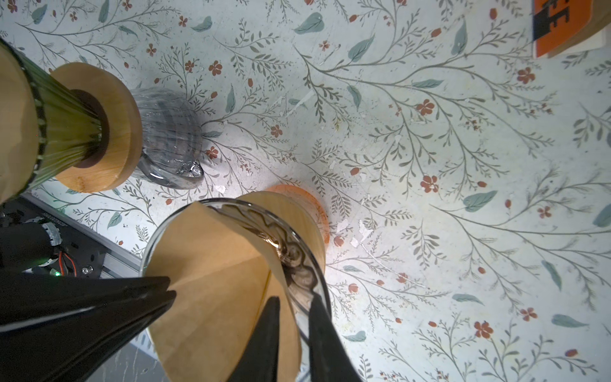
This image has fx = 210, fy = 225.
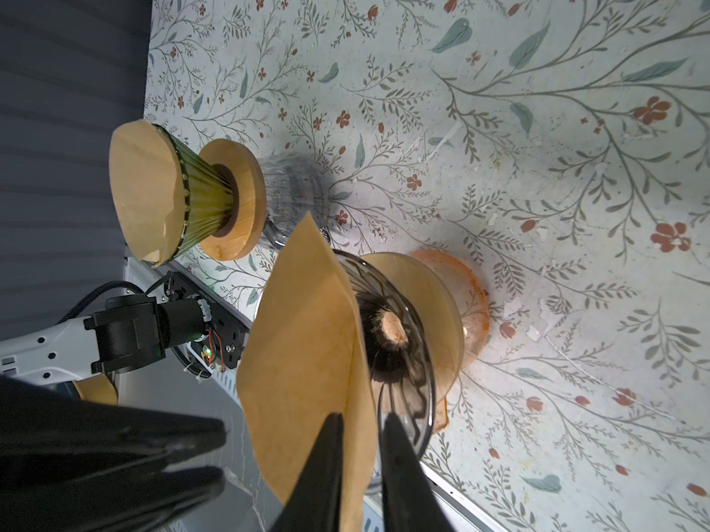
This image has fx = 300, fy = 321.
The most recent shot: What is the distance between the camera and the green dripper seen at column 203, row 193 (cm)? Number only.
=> 21.5
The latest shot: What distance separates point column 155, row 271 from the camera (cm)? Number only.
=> 58.2
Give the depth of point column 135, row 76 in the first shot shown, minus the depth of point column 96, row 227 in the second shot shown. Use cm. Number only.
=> -32.0
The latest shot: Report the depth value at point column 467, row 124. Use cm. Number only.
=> 24.4
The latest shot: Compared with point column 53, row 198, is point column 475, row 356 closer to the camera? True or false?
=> True
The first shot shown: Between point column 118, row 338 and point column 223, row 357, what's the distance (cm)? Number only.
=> 5.4
